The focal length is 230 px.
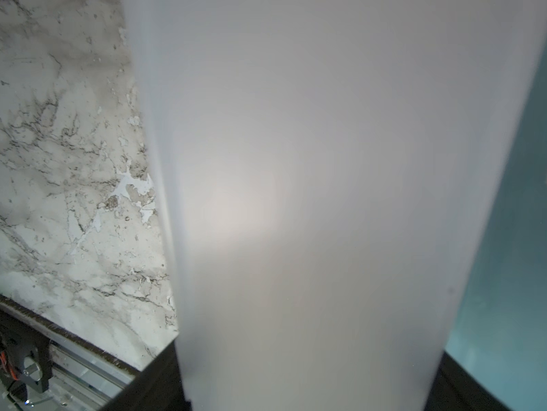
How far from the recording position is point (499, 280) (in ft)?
0.327

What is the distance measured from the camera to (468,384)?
0.058 meters

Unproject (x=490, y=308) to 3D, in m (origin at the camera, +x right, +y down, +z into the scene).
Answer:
(0.107, 0.048, 0.104)

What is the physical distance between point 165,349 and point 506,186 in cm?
14.7

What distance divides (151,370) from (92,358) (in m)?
0.273

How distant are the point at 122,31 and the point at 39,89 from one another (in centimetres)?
10.9

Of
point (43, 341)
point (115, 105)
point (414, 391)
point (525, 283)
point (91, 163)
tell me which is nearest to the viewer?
point (414, 391)

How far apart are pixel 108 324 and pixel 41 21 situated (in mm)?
253

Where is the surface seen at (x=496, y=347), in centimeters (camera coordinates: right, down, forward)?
(11.4, 6.7, 10.6)

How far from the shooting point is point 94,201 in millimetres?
219

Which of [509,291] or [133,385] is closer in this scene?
[133,385]

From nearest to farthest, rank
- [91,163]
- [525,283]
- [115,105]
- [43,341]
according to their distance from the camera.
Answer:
[525,283] → [115,105] → [91,163] → [43,341]

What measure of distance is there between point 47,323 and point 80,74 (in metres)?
0.268

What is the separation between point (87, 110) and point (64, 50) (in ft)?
0.146

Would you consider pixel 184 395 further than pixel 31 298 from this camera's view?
No

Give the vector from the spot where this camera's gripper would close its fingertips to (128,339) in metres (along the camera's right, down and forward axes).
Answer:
(-0.151, 0.072, 0.145)

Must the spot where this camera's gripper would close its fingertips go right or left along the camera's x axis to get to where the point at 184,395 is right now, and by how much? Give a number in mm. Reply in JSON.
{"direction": "left", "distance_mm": 35}

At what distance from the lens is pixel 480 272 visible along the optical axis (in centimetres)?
10.2

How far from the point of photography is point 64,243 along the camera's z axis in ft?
0.821

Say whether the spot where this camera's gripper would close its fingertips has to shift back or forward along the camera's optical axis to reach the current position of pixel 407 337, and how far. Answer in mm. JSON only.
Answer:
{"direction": "back", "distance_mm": 34}

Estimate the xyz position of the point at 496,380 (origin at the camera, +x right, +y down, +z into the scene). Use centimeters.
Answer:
(11.7, 8.6, 10.9)

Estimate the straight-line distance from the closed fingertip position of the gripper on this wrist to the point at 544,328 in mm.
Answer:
120

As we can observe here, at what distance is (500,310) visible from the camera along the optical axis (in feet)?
0.336

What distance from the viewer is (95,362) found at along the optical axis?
26.7cm

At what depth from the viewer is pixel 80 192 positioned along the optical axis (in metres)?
0.224

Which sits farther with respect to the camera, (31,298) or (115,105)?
(31,298)

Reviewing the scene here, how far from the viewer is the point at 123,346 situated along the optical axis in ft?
0.807
